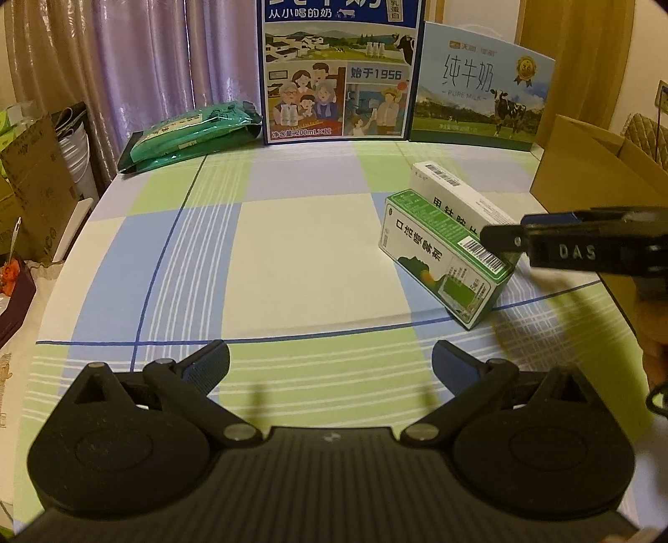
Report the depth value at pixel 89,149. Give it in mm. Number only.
938
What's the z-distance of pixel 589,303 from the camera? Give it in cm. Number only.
24.4
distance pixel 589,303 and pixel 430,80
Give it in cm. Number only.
36.6
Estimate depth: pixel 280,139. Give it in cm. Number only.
42.4
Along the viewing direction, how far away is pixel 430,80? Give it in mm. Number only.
385
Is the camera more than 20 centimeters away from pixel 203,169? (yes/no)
yes
